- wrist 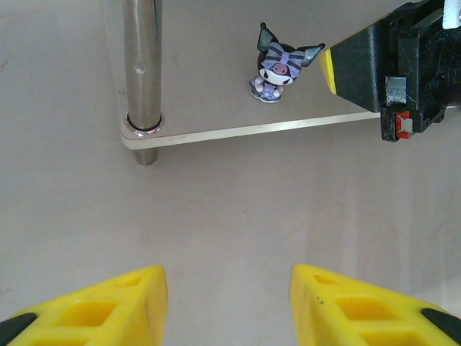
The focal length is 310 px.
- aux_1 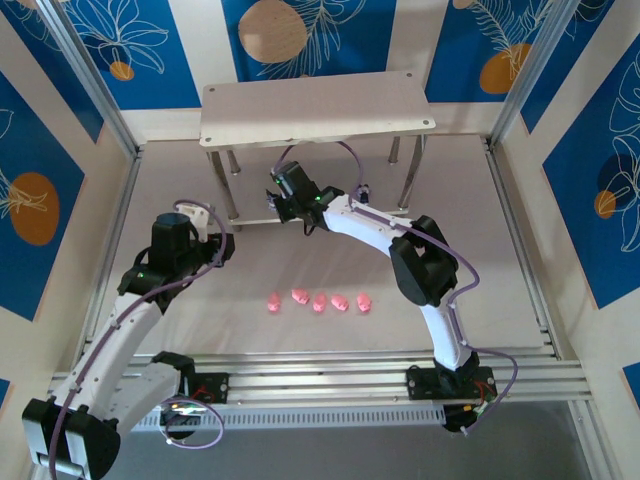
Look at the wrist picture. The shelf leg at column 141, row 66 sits 137 millimetres from the gripper's fingertips.
